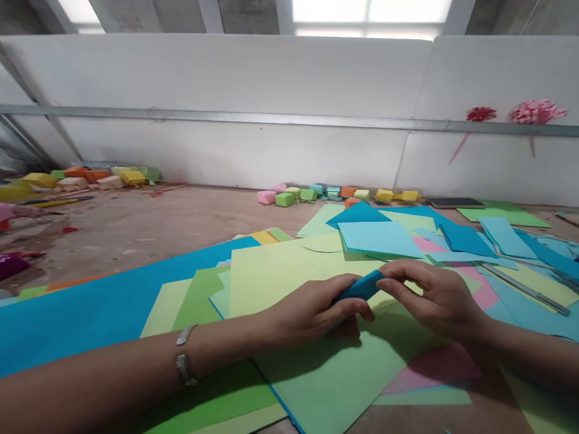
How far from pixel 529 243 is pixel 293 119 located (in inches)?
27.26

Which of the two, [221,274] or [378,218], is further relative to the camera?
[378,218]

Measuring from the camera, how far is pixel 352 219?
0.44 meters

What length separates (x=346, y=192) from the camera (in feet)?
1.81

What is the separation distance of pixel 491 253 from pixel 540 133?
437 mm

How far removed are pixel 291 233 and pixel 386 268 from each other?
10.10 inches

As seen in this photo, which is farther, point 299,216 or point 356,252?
point 299,216

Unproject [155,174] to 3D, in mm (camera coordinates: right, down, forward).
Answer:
(-465, -201, 822)

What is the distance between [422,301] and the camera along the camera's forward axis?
6.20 inches

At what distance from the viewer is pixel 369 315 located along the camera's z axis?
206 millimetres

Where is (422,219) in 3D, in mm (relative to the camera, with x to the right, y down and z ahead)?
(343, 10, 432)

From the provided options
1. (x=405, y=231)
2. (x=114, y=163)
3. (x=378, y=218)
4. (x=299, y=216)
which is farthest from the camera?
(x=114, y=163)

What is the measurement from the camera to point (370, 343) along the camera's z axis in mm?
197

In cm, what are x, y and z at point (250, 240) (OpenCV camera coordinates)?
(-7.4, 6.3, 41.4)

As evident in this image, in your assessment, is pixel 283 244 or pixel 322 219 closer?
pixel 283 244

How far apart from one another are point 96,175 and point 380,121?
0.93 metres

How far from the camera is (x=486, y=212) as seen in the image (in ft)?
1.47

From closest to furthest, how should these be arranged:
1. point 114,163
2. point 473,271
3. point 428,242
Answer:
point 473,271, point 428,242, point 114,163

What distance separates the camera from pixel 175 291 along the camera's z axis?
1.031ft

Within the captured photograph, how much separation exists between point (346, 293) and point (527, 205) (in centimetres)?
79.1

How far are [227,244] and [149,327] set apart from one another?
180 mm

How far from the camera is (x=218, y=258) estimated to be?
0.37 meters

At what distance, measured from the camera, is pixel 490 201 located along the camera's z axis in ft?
1.68
